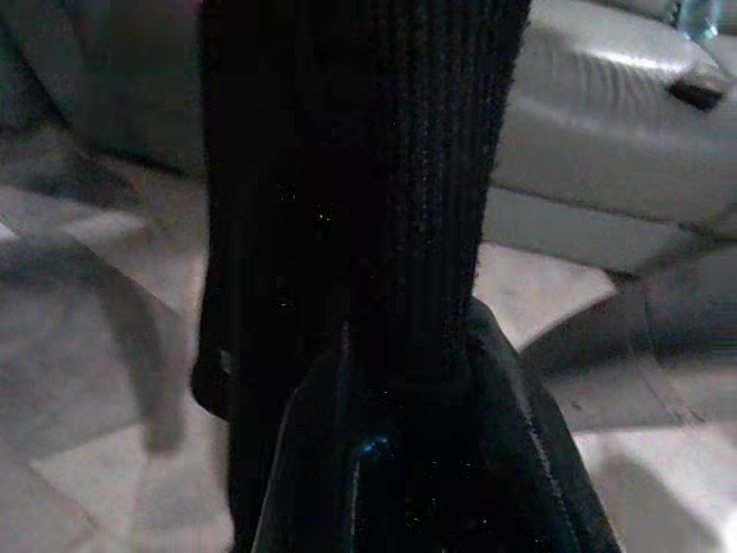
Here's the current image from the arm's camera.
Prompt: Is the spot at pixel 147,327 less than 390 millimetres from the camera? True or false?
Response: False

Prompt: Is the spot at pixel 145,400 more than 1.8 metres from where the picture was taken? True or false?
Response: False

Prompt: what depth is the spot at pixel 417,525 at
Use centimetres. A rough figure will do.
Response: About 6 centimetres

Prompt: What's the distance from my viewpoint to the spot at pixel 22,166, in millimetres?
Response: About 971 millimetres

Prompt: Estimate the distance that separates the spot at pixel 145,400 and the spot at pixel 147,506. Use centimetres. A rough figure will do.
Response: About 16 centimetres

